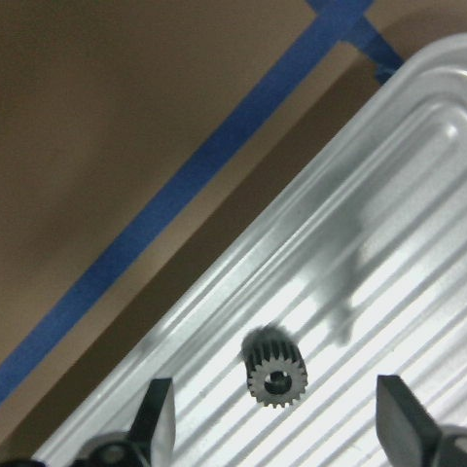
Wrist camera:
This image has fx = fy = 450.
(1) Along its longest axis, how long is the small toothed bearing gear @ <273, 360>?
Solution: It's 0.027 m long.
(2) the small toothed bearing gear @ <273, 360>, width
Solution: roughly 0.019 m
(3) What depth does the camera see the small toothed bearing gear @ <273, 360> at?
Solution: The camera is 0.154 m from the small toothed bearing gear @ <273, 360>.
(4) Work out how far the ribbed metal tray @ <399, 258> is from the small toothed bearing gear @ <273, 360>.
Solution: Around 0.057 m, point to point.
